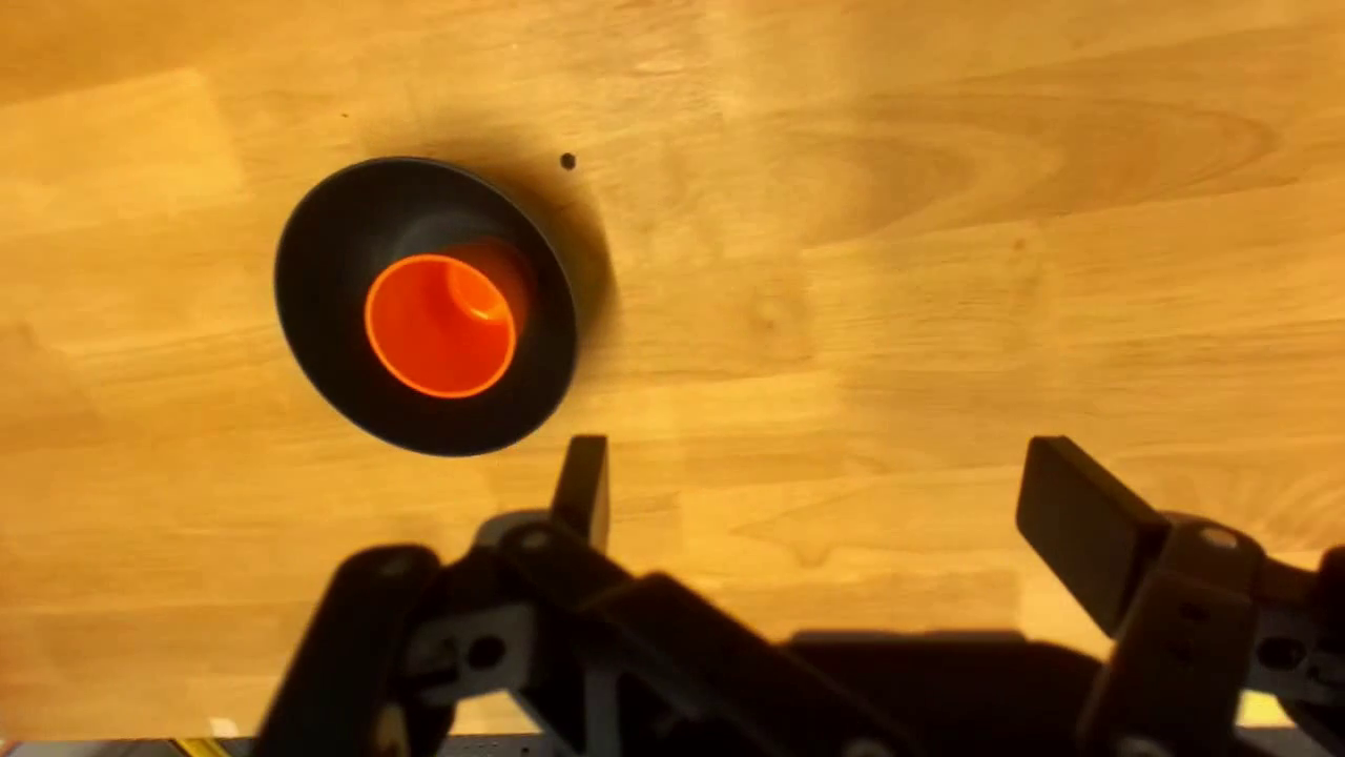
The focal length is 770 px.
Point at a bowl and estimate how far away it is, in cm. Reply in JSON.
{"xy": [328, 283], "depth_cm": 44.8}
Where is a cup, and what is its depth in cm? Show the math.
Position in the image: (426, 339)
Edge pixels: (370, 343), (530, 305)
Span in the image = √((530 − 370)² + (343 − 305)²) = 164 px
Real span ≈ 8.9 cm
Depth = focal length × real span / span in the image = 770 × 8.9 / 164 = 41.8 cm
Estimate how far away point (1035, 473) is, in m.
0.157
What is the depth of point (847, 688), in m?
0.081
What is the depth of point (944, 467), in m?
0.485
